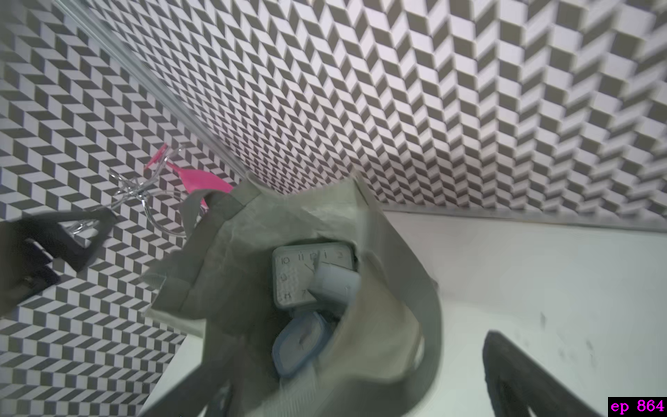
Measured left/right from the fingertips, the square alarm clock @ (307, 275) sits 5.5 centimetres to the left.
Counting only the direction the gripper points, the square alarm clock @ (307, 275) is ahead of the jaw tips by 22.3 centimetres.
